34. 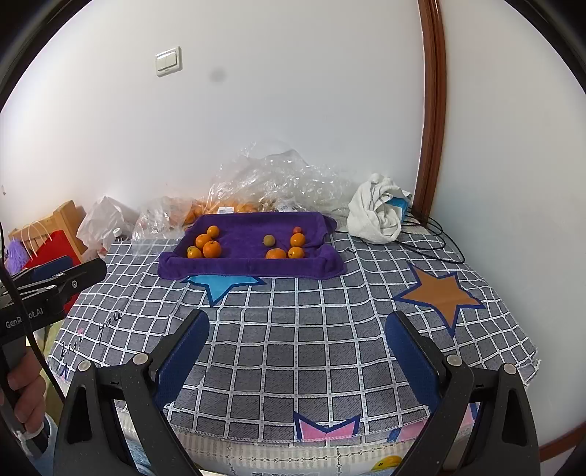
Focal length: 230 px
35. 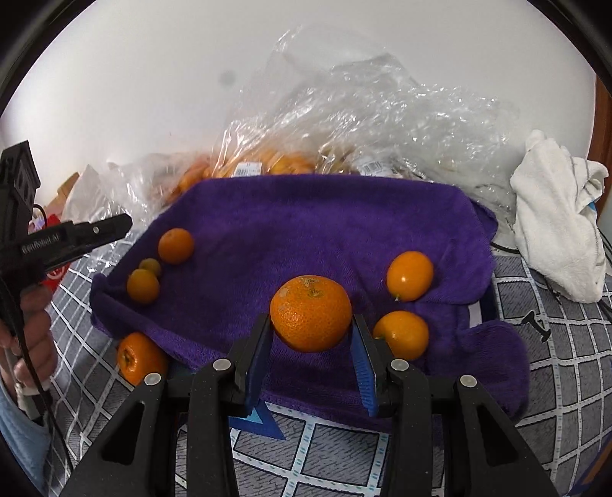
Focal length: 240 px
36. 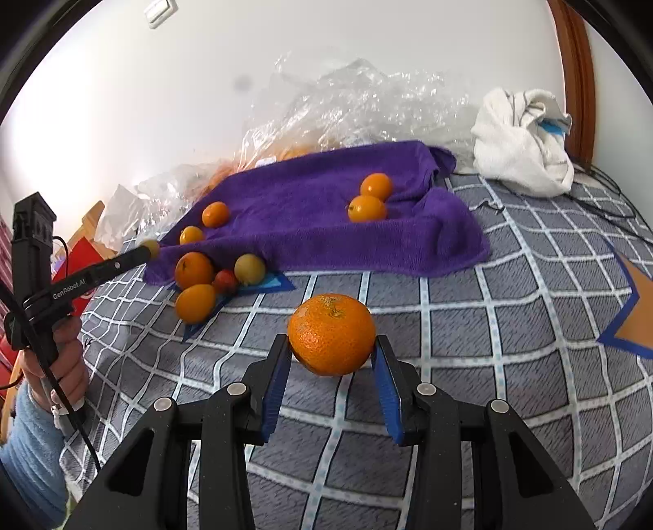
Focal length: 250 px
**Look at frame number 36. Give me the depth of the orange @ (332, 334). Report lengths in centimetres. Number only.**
10.2

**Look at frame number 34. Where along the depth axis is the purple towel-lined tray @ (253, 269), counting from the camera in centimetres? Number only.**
42.7

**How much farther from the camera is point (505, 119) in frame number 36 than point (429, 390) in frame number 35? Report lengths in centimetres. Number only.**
13.2

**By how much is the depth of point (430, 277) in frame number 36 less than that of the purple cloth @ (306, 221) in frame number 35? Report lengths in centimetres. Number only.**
7.0

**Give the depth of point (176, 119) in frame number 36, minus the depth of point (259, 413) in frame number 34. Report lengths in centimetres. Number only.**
22.1

